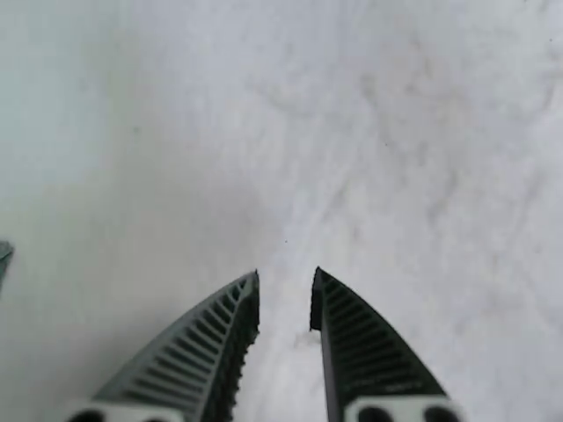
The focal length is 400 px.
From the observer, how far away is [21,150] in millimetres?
195

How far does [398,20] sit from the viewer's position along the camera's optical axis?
174 millimetres

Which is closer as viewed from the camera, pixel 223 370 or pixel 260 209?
pixel 223 370

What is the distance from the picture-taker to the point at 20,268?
190mm

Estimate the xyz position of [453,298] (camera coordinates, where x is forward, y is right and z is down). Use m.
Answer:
(0.161, 0.069, 0.035)

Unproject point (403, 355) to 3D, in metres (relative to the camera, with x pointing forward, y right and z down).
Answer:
(0.089, 0.027, 0.032)

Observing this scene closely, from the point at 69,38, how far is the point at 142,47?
40 millimetres

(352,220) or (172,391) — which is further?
(352,220)

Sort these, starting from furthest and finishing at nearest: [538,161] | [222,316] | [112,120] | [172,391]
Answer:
[112,120] > [538,161] > [222,316] > [172,391]

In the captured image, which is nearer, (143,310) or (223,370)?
(223,370)

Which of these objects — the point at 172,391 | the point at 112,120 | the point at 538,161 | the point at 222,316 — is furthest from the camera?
the point at 112,120

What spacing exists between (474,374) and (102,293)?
0.163 meters

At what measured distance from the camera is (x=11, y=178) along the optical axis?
0.195 meters

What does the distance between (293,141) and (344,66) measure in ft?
0.130

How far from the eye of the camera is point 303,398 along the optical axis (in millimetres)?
166

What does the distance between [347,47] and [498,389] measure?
6.07 inches

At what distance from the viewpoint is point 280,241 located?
173mm

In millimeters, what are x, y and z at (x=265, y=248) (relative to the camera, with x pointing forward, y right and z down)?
(174, -7, 16)

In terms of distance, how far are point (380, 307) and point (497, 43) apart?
4.75 inches

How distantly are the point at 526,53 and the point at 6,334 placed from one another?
0.866 feet

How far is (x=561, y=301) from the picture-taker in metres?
0.155

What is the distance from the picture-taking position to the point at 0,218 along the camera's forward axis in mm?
194

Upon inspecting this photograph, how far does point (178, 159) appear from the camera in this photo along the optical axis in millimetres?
183
